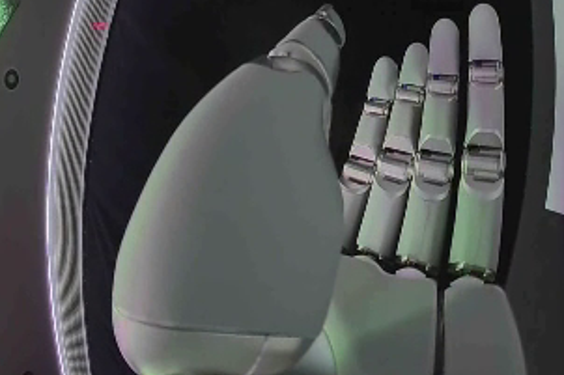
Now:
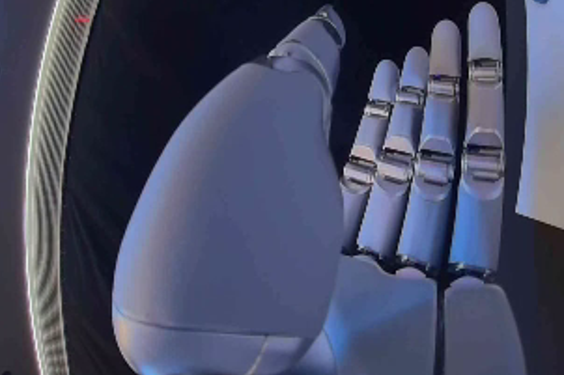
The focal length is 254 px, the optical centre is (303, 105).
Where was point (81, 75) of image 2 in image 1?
[100, 80]
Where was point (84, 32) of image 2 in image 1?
[103, 36]
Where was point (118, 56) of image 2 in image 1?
[136, 61]
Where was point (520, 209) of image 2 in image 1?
[549, 205]
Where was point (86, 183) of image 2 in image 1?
[107, 187]
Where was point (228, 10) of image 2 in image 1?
[247, 11]
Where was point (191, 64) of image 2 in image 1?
[211, 66]
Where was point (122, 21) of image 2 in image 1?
[139, 26]
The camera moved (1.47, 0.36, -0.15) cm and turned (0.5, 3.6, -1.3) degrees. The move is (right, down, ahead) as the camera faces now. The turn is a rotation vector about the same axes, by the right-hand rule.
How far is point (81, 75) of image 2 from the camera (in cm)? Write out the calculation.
Match in image 1: (100, 80)
Lens distortion: too large to triangulate
Depth by eye: about 94.9 cm
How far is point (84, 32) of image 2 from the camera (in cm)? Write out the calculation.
Match in image 1: (103, 36)
Lens distortion: too large to triangulate
Depth by eye: about 95.9 cm
